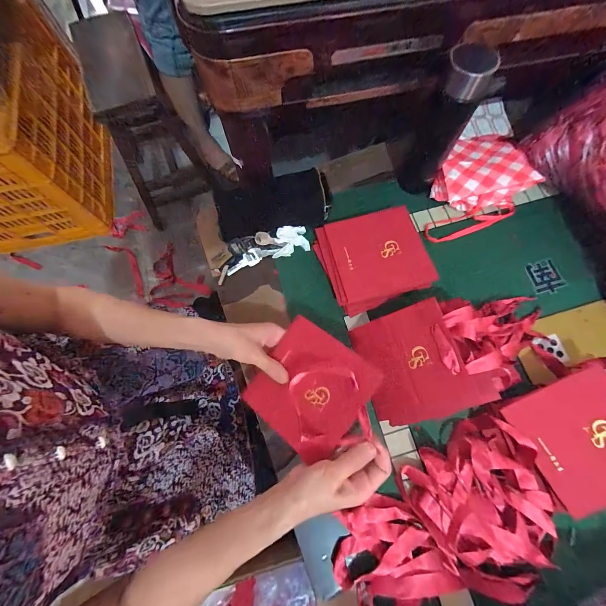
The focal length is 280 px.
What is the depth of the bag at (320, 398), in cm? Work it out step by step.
Edge pixels: (271, 354), (371, 429)
True span ≈ 15.9 cm
Span in the image = √((371 − 271)² + (429 − 354)²) = 125 px
Distance from the camera = focal length × true span / span in the image = 280 × 15.9 / 125 = 35.6 cm
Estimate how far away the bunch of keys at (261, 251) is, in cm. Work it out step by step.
Edge pixels: (213, 269), (306, 232)
True span ≈ 17.4 cm
Span in the image = √((306 − 213)² + (269 − 232)²) = 100 px
Distance from the camera = focal length × true span / span in the image = 280 × 17.4 / 100 = 48.7 cm
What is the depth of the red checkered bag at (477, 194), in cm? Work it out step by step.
Edge pixels: (516, 145), (426, 239)
True span ≈ 22.9 cm
Span in the image = √((516 − 426)² + (239 − 145)²) = 130 px
Distance from the camera = focal length × true span / span in the image = 280 × 22.9 / 130 = 49.3 cm
